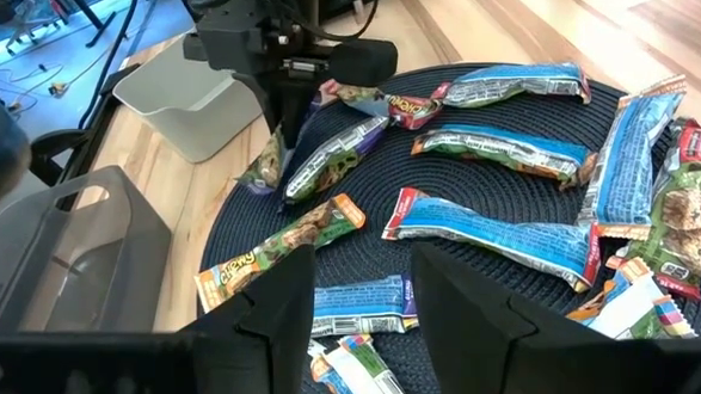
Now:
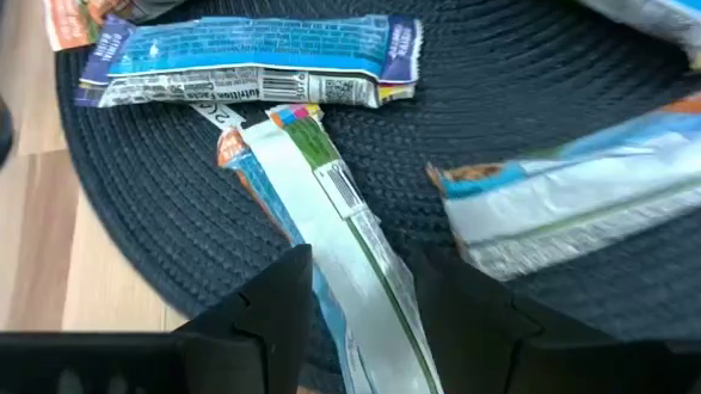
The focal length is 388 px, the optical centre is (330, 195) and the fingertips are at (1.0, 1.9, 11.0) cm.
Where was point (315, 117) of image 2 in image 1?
[368, 343]
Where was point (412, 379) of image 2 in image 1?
out of view
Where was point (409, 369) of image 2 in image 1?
out of view
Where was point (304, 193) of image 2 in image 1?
out of view
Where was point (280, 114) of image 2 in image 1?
[346, 342]
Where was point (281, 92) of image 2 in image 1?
[346, 329]
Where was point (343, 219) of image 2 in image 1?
out of view
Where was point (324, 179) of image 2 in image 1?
[380, 383]
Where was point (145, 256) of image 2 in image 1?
out of view
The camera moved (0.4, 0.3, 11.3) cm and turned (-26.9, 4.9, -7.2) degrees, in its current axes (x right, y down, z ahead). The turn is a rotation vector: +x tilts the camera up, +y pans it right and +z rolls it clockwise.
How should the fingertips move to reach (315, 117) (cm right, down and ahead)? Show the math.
Same point in image 1: (368, 343)
Lens distortion: small
Corrected for the turn = (368, 343) rotated by (26.9, -4.9, 7.2) degrees = (326, 156)
Shift in y = 156 - 117 = 39 px
Pixels from centre = 156 - 195 = -39 px
Depth = (focal length × move down - pixels from centre × move ahead) / shift = (388 × 0.3 - (-39) × 11.3) / 39 = (116.4 - (-440.7)) / 39 = 557.1 / 39 = 14.3 cm
Right of the camera = (x - centre x) × depth / focal length = (315 - 330) × 14.3 / 388 = -0.6 cm
Down from the camera = (y - centre y) × depth / focal length = (117 - 195) × 14.3 / 388 = -2.9 cm
Offset = (right, down, depth) - fingertips = (-0.6, -2.9, 14.3) - (1.0, 1.9, 11.0) = (-1.6, -4.8, 3.3) cm
Between the fingers? no
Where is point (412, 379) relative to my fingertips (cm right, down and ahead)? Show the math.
Same point in image 1: out of view, so can't triangulate
Depth by eye ≈ 11.7 cm
Right of the camera = (x - centre x) × depth / focal length = (412 - 330) × 11.7 / 388 = 2.5 cm
Down from the camera = (y - centre y) × depth / focal length = (379 - 195) × 11.7 / 388 = 5.5 cm
Offset = (right, down, depth) - fingertips = (2.5, 5.5, 11.7) - (1.0, 1.9, 11.0) = (1.5, 3.6, 0.7) cm
Between the fingers? no
